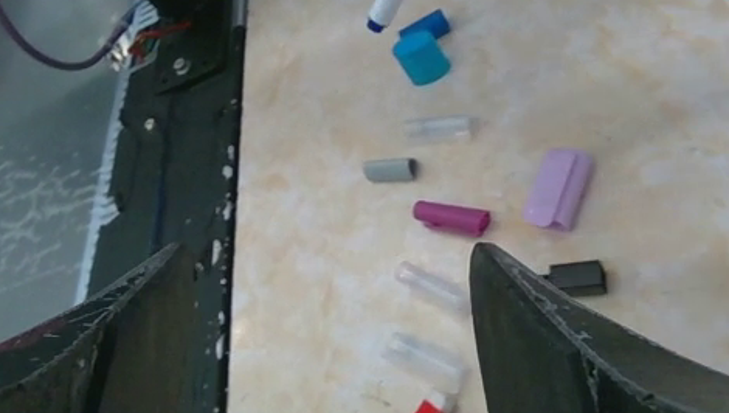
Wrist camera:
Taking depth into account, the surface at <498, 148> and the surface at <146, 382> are 28.5 centimetres apart.
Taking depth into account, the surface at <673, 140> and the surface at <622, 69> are 5.3 centimetres apart.
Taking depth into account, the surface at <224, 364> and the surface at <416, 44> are 21.6 centimetres apart.
